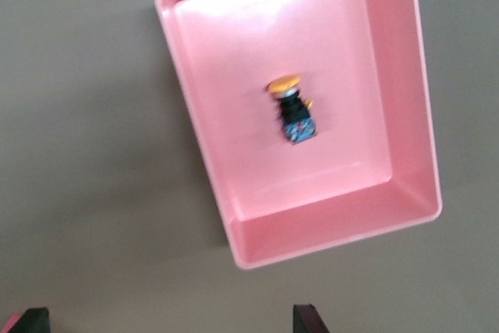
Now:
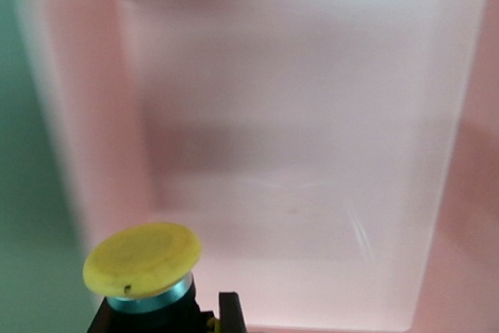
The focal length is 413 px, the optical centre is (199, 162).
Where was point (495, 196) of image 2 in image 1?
[398, 54]
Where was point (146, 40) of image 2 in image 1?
[192, 30]
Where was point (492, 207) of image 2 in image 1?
[399, 61]
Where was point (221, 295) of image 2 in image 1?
on the gripper
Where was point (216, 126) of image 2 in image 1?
[241, 70]
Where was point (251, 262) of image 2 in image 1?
[282, 157]
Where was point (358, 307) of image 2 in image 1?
[357, 171]
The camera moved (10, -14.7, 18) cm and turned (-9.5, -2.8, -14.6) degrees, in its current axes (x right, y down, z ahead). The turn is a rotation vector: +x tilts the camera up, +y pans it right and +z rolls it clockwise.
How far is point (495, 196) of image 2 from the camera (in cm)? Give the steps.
Match in image 1: (398, 54)
Lens distortion: small
With the camera's turn undone = (398, 54) rotated by (9.5, 2.8, 14.6) degrees = (466, 36)
Shift in y = 36 - 196 = -160 px
Pixels from centre = 36 - 162 = -126 px
Depth = (focal length * move down - pixels from centre * move ahead) / shift = (413 * (-14.7) - (-126) * 18) / (-160) = (-6071.1 - (-2268)) / (-160) = -3803.1 / (-160) = 23.8 cm
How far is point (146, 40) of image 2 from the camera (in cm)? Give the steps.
Match in image 1: (192, 30)
Lens distortion: small
With the camera's turn undone = (192, 30) rotated by (9.5, 2.8, 14.6) degrees = (257, -45)
Shift in x = 257 - 146 = 111 px
Pixels from centre = 257 - 199 = 58 px
Depth = (focal length * move right - pixels from centre * move ahead) / shift = (413 * 10 - 58 * 18) / 111 = (4130 - 1044) / 111 = 3086 / 111 = 27.8 cm
